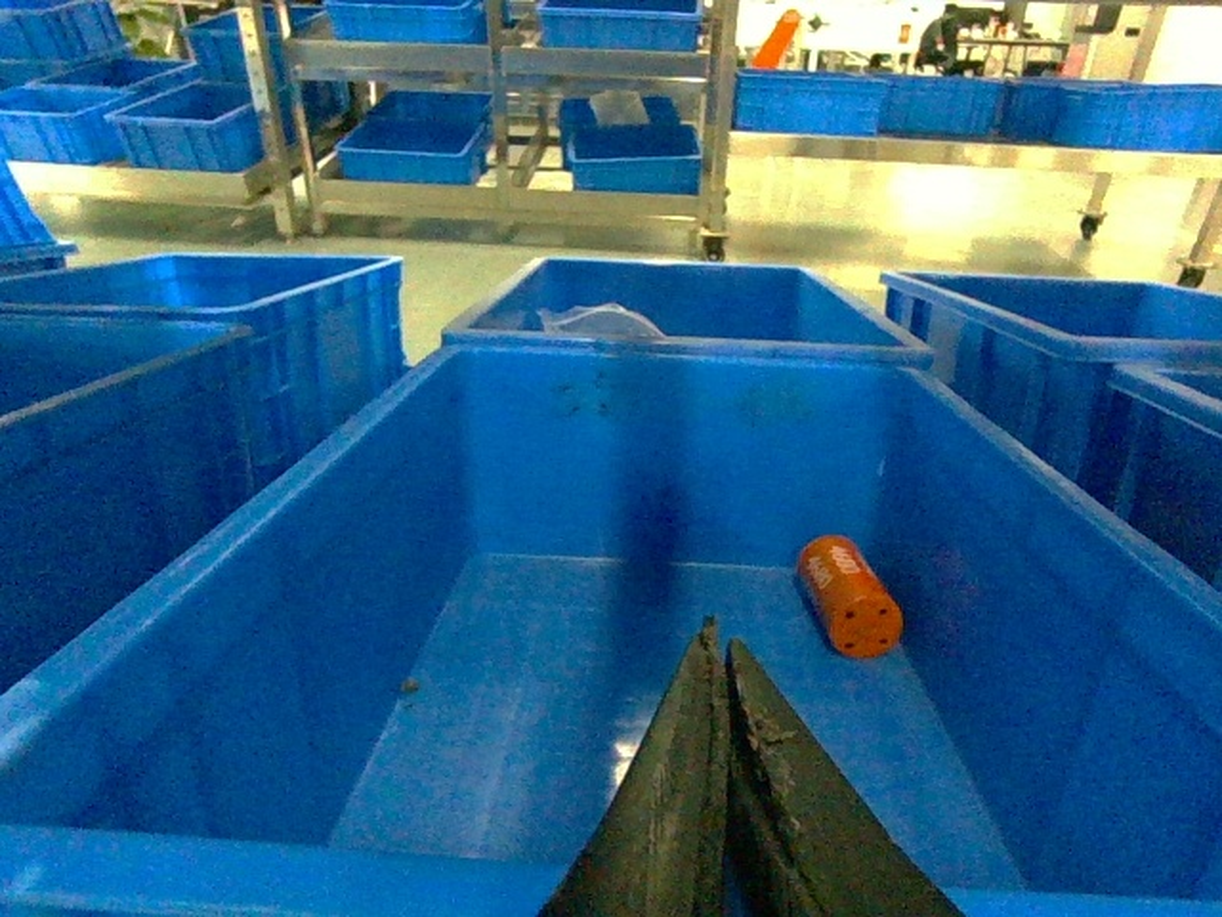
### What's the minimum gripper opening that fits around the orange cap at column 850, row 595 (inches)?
1.8 inches

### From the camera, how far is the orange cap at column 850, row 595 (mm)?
450 millimetres

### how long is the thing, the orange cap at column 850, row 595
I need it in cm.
8.7 centimetres

